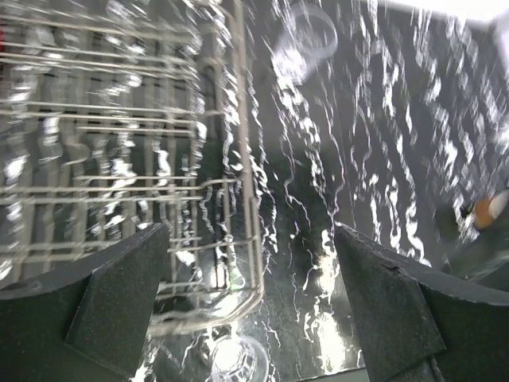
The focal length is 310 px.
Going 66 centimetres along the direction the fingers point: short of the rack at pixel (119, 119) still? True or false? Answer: false
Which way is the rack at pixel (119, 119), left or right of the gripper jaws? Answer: left
